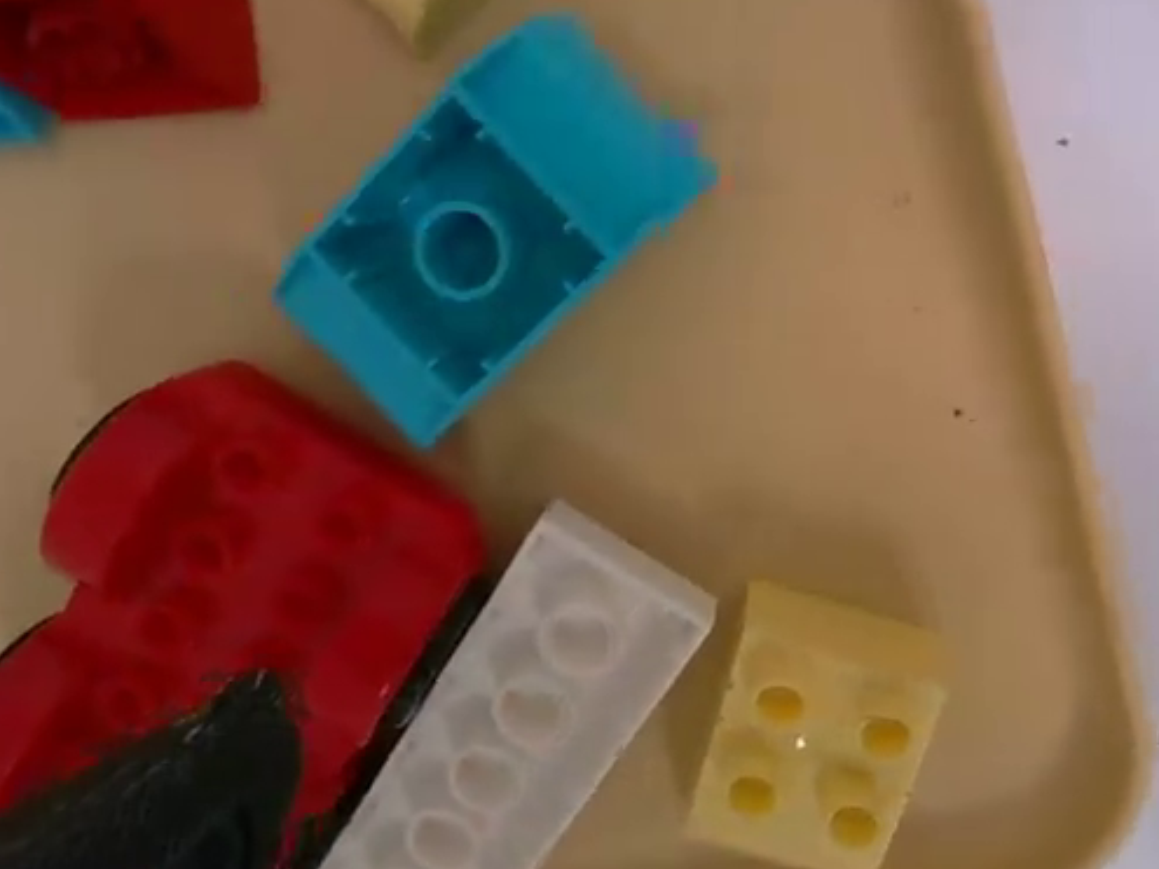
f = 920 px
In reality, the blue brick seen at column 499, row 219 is 0.032 metres wide.
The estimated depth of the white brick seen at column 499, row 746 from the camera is 0.152 metres.
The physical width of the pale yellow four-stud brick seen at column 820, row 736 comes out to 0.032 metres.
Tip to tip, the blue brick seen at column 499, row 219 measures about 0.058 metres.
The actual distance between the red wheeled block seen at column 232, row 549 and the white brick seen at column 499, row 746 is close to 0.053 metres.
